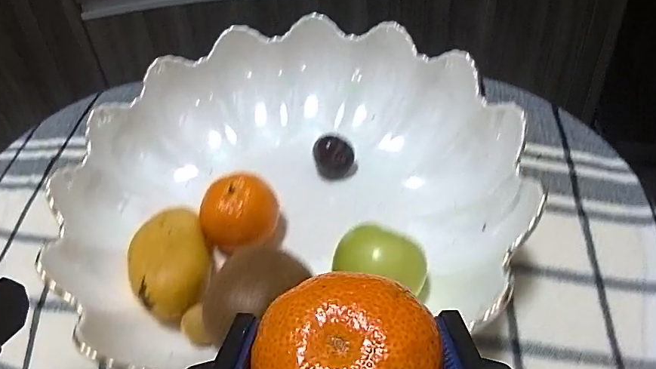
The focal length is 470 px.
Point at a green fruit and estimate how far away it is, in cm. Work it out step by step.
Position in the image: (370, 249)
Edges: (339, 242), (426, 269)
Size in the image = √((426 - 339)² + (269 - 242)²) = 91 px
Physical size ≈ 4.5 cm
Distance = focal length × physical size / size in the image = 470 × 4.5 / 91 = 23.2 cm
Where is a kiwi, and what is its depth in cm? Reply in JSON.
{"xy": [257, 273], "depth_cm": 21.0}
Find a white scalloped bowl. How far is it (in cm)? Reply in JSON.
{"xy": [437, 174], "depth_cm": 29.9}
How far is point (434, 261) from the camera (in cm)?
26.4
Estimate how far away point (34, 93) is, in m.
0.90
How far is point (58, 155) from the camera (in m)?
0.37
